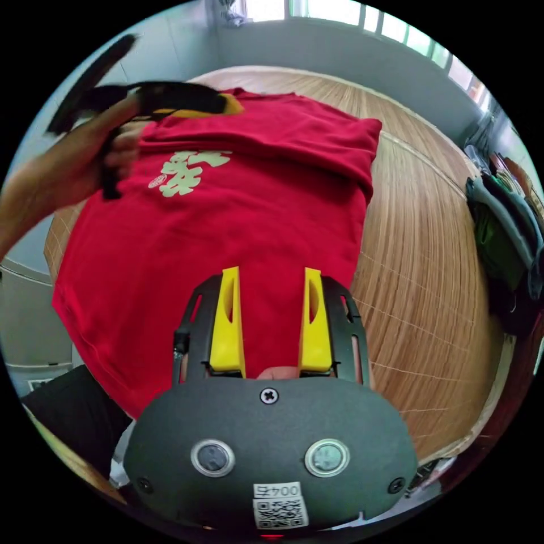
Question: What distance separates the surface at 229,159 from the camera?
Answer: 19.4cm.

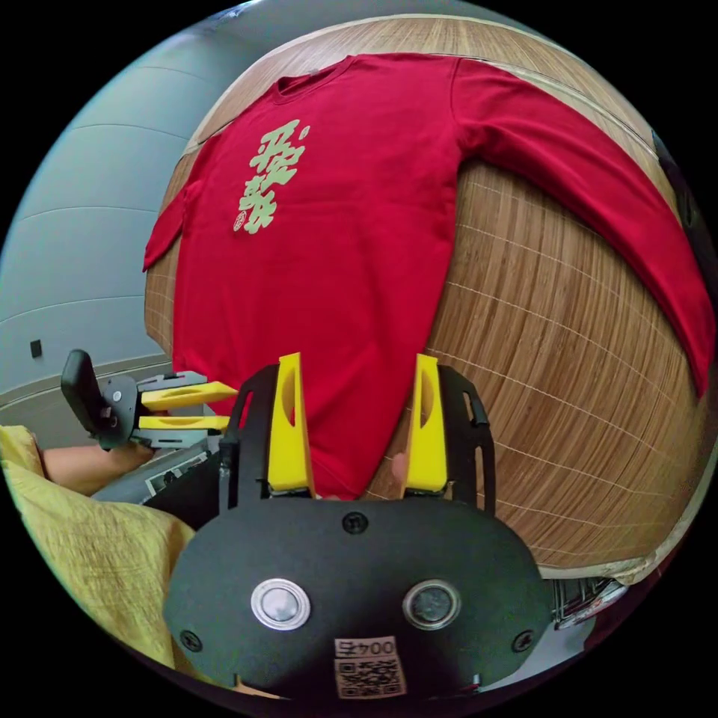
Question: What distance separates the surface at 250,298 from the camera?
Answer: 25.4cm.

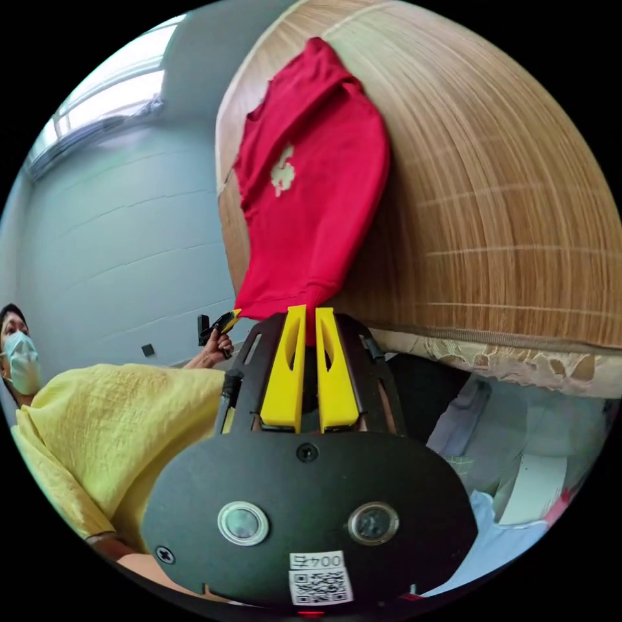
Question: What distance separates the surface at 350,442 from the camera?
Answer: 4.7cm.

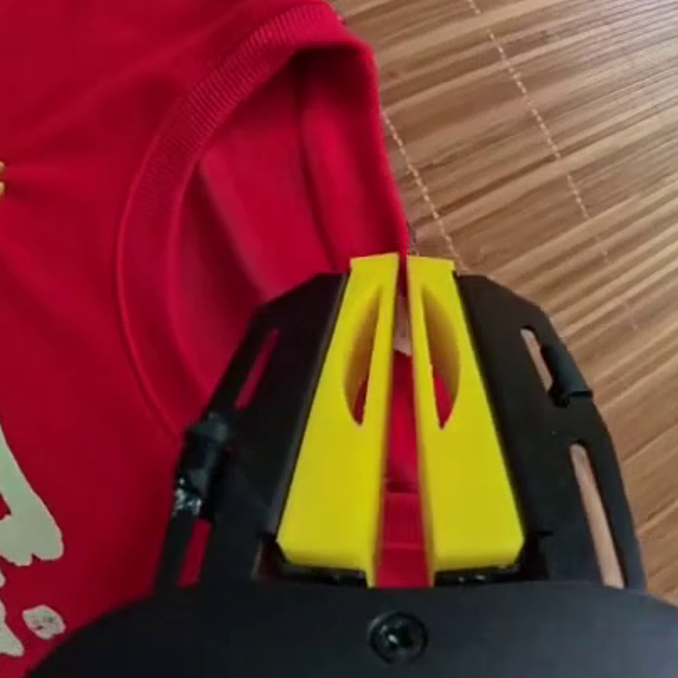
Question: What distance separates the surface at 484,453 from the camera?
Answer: 7.3cm.

